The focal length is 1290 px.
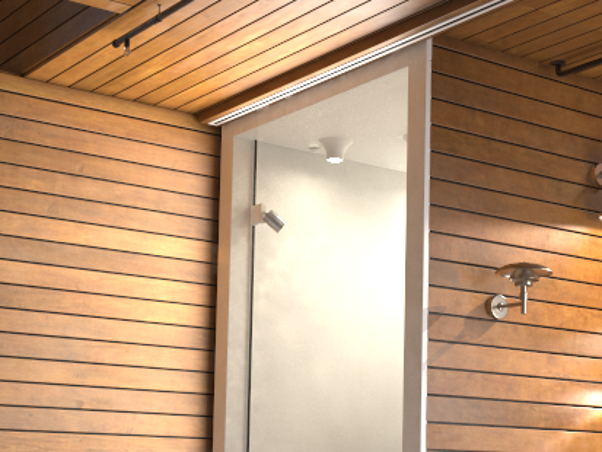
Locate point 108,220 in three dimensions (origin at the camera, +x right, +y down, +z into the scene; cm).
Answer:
(-111, -2, 768)

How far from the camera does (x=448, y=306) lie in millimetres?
6337

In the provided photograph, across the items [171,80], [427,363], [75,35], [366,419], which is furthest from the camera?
[366,419]

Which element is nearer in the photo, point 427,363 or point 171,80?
point 427,363

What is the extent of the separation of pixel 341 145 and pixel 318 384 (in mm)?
1489

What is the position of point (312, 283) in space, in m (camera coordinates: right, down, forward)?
(0.07, 0.36, 8.18)

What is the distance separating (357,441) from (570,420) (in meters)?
1.87

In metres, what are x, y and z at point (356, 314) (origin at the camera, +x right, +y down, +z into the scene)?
(0.36, 0.57, 8.33)

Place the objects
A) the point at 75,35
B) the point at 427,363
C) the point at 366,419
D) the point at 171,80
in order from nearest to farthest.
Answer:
the point at 427,363
the point at 75,35
the point at 171,80
the point at 366,419

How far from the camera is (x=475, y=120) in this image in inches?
261

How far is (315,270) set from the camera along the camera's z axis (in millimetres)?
8206

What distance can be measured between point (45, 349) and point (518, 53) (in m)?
3.06

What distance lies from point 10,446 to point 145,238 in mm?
1469

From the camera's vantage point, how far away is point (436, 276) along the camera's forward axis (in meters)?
6.32

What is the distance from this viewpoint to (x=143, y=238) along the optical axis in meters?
7.78

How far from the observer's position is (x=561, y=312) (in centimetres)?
677

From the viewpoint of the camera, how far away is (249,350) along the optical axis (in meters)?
7.83

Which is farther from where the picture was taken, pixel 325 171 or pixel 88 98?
pixel 325 171

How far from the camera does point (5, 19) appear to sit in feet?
25.8

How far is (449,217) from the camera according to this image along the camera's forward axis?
6427 millimetres

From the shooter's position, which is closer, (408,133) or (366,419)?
(408,133)

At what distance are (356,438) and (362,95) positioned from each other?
231cm

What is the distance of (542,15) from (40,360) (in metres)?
3.32
